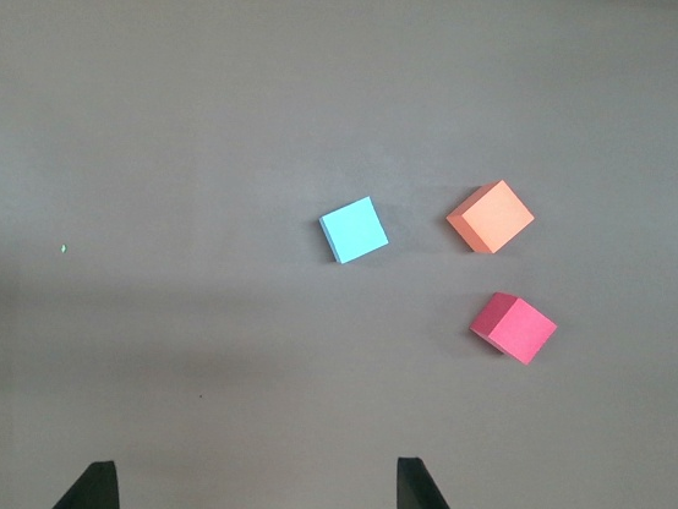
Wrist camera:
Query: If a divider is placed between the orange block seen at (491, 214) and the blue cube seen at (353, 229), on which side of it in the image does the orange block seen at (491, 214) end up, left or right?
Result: right
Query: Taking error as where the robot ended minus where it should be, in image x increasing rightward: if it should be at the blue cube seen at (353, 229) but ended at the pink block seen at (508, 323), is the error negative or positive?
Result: positive
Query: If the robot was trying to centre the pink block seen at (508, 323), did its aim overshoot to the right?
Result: no
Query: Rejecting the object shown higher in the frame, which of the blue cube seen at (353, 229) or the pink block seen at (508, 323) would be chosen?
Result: the pink block
